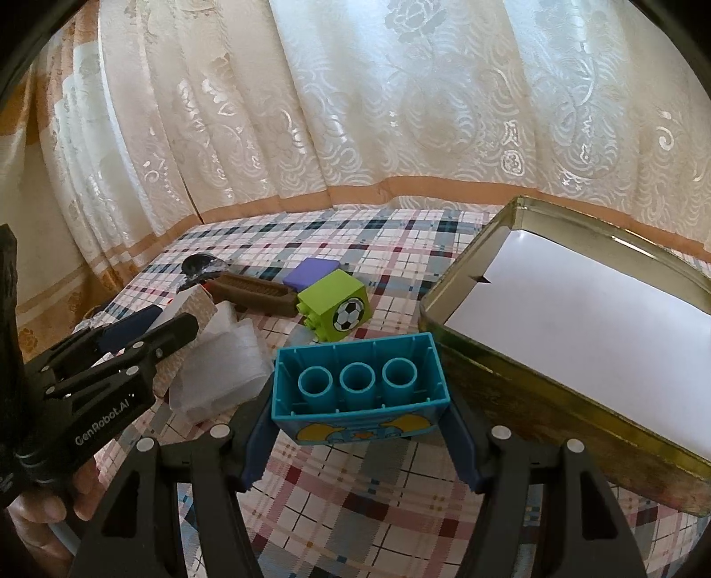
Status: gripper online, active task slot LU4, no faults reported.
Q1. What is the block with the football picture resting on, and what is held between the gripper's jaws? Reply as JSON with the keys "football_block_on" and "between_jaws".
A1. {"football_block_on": "checked tablecloth", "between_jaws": "teal toy block"}

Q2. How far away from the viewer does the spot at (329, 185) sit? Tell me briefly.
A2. About 14.0 in.

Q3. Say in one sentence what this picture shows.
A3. A black gripper holds a teal toy block over a table with a checked cloth, with other small items and an open gold-coloured container nearby.

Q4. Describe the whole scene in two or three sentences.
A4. A table covered with a checked cloth stands in front of pale patterned curtains with an orange-brown band. A black gripper holds a teal toy block in the foreground, and behind it are a green block with a football picture, a purple block, a brown object and some whitish items. On the right is an open gold-coloured container with a plain white inside, and part of a hand shows at the lower left.

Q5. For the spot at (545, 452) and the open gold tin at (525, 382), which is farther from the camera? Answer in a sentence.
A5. The open gold tin at (525, 382) sits farther back.

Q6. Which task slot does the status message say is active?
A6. Task slot LU4

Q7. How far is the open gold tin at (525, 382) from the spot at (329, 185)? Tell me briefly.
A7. Close to 13.7 in.

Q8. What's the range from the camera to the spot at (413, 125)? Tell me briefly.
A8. Somewhere near 11.0 in.

